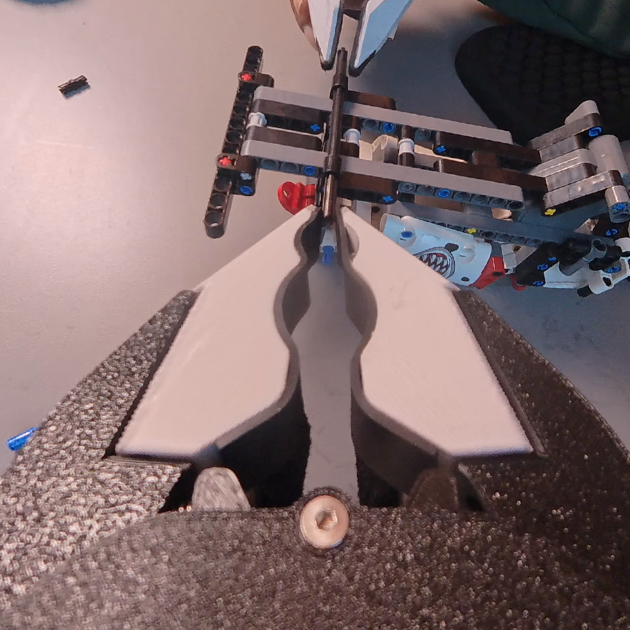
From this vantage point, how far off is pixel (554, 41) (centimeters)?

30.3 cm.

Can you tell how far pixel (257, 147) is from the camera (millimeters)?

I'd estimate 157 mm.

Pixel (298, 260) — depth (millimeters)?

Somewhere near 106 mm.

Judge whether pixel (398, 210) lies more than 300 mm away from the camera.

no

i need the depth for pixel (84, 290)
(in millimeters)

Maybe 199 mm.

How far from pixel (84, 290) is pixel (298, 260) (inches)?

I get 5.4 in.

